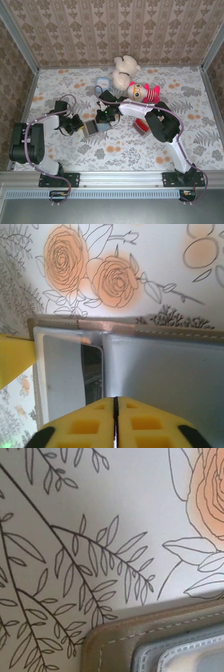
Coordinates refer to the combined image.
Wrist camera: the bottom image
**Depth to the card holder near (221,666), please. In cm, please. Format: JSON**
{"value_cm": 10.1}

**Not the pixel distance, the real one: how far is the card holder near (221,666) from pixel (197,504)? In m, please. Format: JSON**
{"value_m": 0.049}

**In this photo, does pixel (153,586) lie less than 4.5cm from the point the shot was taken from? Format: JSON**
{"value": false}

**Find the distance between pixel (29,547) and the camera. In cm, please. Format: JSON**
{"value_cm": 6.8}

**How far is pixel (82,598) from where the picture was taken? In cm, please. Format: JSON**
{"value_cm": 7.9}

